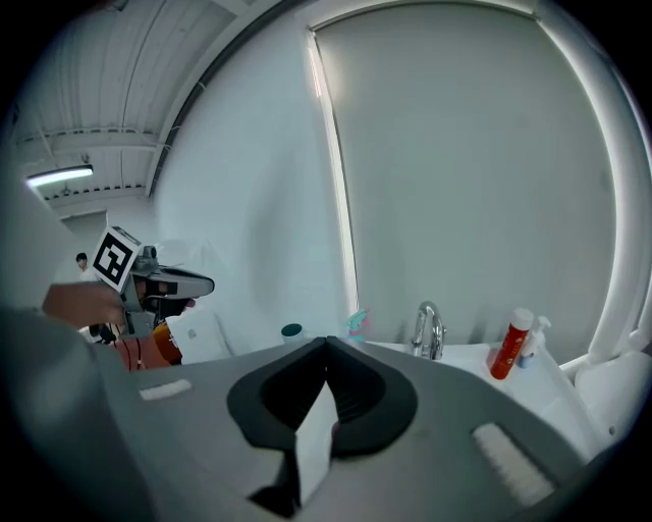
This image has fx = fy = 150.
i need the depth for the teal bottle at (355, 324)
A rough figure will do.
0.40 meters
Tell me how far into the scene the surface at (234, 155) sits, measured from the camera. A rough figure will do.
0.60 meters
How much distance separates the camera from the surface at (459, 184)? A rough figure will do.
0.38 meters
